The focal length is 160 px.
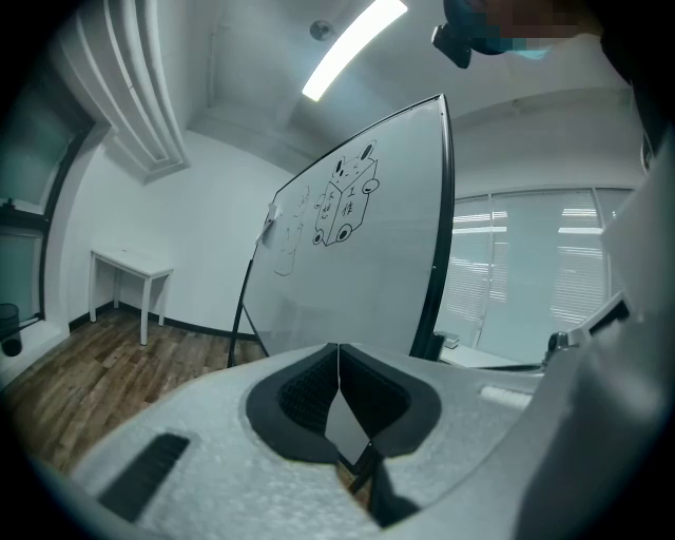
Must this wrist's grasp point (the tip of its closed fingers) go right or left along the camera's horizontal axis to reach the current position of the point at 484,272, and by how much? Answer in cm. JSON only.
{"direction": "right", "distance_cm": 142.6}

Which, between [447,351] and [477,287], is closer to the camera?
[447,351]

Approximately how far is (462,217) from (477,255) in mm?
490

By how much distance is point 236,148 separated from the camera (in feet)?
5.577

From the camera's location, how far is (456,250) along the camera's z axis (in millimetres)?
1502

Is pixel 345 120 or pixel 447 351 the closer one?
pixel 447 351

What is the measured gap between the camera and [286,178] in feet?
6.974

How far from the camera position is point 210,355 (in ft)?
4.375

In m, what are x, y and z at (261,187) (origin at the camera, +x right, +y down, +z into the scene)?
(-1.057, -1.112, 1.948)

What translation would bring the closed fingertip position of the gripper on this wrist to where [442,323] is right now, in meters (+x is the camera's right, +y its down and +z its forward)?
(1.068, 0.522, 1.302)

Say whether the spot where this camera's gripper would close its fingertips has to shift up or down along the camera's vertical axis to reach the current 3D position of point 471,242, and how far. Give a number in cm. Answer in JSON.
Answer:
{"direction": "up", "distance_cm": 32.3}

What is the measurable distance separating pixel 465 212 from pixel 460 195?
0.868 feet

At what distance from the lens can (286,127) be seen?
209.0cm

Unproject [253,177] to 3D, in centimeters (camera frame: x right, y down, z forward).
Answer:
(-115.4, -123.8, 188.0)

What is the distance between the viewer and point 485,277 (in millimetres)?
1208

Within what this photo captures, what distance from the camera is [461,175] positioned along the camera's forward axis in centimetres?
160.4

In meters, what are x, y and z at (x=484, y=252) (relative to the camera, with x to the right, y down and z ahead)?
(1.485, -0.149, 1.268)

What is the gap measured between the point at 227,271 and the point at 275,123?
244.4 cm

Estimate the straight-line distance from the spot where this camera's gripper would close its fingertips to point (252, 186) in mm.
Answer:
2420

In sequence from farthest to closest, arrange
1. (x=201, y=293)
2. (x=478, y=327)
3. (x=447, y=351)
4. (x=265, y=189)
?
(x=265, y=189), (x=201, y=293), (x=478, y=327), (x=447, y=351)

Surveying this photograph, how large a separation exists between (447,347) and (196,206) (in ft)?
9.940

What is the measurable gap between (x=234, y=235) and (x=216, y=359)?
1.490 metres

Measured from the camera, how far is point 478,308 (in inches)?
46.80

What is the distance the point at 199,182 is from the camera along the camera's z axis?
151.7 cm

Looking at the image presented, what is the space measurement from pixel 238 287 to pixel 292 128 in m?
2.703

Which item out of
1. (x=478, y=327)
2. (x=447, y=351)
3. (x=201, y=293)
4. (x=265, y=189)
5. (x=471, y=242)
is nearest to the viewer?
(x=447, y=351)
